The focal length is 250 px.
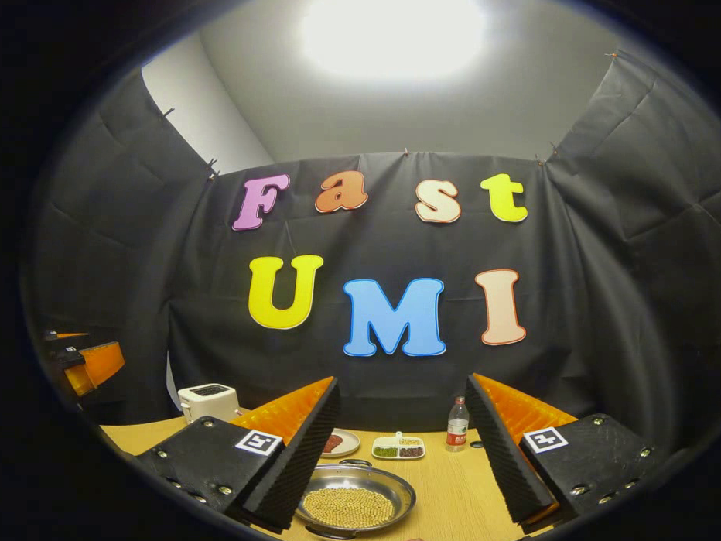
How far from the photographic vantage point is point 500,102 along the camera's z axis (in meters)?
1.455

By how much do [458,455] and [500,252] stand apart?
81.2 centimetres

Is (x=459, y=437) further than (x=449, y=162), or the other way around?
(x=449, y=162)

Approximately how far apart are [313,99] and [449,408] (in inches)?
109.25

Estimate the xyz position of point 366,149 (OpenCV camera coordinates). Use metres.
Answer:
(0.015, -1.531, 2.490)

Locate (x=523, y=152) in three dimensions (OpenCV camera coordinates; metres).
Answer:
(1.686, -1.486, 1.973)

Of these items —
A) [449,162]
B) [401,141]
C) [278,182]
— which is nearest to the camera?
[449,162]

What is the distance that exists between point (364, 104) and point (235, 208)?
1.698 metres

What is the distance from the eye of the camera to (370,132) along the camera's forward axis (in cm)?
222.0

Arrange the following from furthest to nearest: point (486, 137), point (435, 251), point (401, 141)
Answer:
1. point (401, 141)
2. point (486, 137)
3. point (435, 251)

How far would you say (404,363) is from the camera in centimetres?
77.3

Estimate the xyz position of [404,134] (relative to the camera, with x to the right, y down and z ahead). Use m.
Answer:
(0.396, -1.595, 2.174)

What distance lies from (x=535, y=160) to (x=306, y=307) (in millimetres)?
1333

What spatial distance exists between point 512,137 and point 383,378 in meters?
2.642

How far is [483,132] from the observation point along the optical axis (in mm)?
1899

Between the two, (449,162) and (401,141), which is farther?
(401,141)

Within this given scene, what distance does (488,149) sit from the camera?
6.924ft

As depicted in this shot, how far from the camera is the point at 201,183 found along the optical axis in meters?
1.273

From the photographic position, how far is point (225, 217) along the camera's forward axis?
3.704 ft

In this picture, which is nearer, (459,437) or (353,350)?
(459,437)

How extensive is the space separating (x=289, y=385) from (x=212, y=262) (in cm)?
72.7

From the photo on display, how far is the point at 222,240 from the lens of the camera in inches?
42.72

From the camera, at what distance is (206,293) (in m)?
1.009
